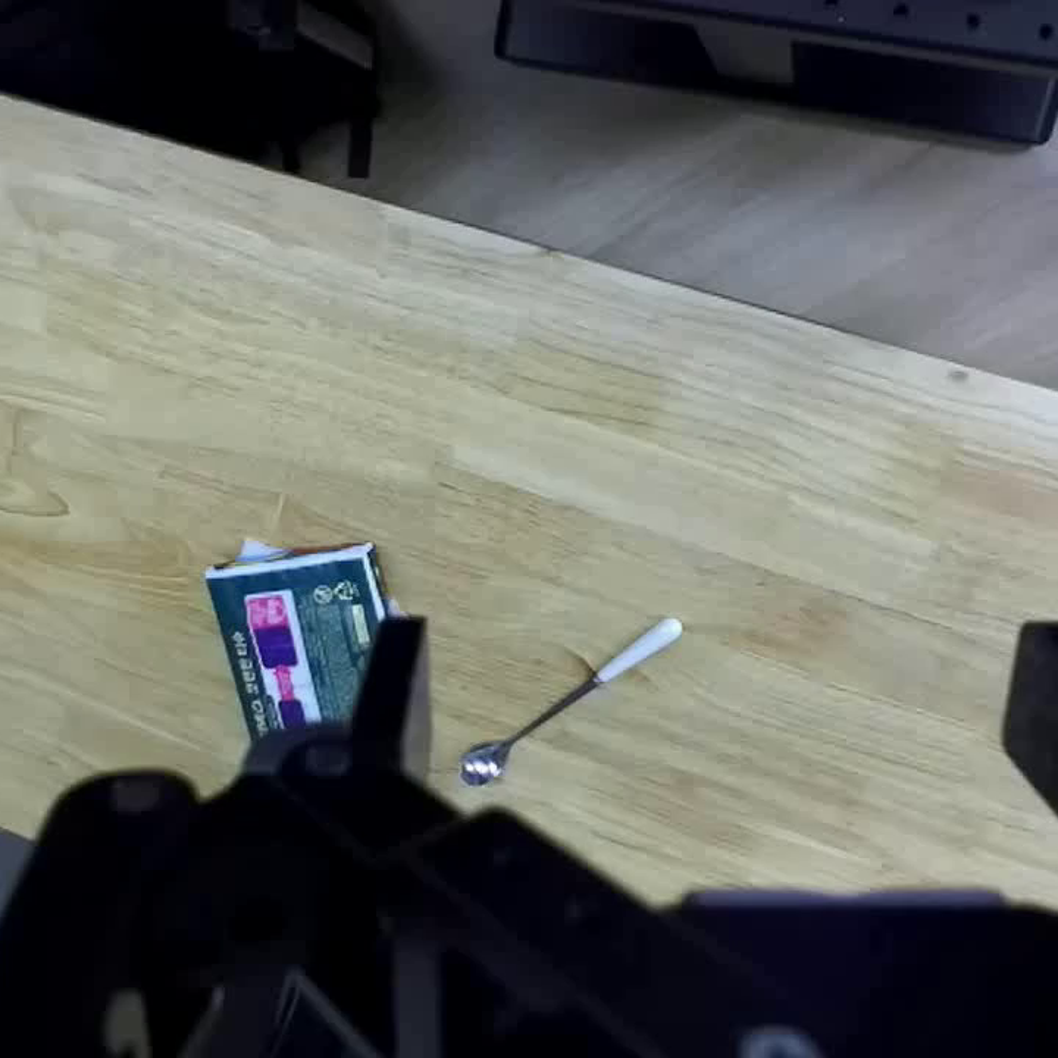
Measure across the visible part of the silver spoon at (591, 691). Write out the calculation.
Physical size ≈ 17.4 cm
Edges: (460, 779), (683, 631)
Size in the image = √((683 - 460)² + (779 - 631)²) = 268 px
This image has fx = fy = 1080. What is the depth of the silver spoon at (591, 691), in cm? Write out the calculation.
Distance from the camera = focal length · physical size / size in the image = 1080 · 17.4 / 268 = 70.1 cm
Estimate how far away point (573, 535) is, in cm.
64.4
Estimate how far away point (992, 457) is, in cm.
57.5
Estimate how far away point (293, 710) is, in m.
0.685
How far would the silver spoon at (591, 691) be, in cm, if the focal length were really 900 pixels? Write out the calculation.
Distance from the camera = focal length · physical size / size in the image = 900 · 17.4 / 268 = 58.4 cm
